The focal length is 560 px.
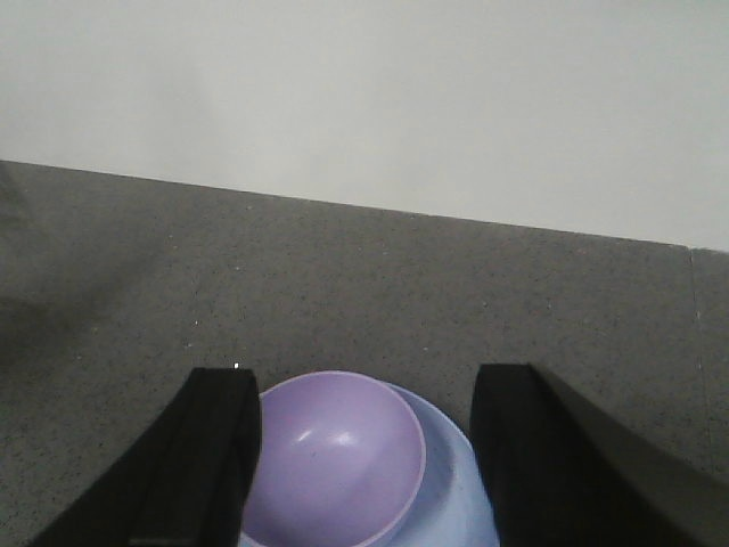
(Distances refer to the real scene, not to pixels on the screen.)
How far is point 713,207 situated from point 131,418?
57.7cm

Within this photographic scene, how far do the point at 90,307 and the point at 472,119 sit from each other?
45.0 cm

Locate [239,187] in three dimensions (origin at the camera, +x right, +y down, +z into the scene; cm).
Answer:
(-17.4, -9.4, 77.2)

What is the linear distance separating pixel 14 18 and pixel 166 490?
85.6cm

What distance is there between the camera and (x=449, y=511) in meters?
0.38

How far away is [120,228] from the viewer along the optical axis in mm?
724

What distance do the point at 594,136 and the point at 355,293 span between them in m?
0.28

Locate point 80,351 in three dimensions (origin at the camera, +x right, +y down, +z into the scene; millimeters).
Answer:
(-277, 92, 548)

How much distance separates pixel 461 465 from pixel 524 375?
1.008 feet

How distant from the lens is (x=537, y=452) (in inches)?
3.59

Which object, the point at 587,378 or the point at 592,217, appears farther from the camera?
the point at 592,217

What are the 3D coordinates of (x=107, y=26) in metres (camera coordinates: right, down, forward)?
(-0.315, -0.279, 0.690)

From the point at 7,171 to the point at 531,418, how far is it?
3.281 ft

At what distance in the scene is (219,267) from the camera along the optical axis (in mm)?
638

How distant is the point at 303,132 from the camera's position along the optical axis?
680 mm

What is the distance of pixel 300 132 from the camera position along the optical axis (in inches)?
26.84

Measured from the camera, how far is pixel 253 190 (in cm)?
76.5

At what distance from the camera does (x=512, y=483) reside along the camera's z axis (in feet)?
0.30

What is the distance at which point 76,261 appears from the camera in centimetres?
67.1

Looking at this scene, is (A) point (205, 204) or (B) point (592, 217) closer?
(B) point (592, 217)

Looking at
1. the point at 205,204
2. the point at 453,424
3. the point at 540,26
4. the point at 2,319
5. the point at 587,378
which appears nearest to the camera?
the point at 453,424

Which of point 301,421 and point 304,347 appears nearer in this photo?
point 301,421

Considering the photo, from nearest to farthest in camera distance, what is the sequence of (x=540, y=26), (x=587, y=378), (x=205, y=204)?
1. (x=587, y=378)
2. (x=540, y=26)
3. (x=205, y=204)
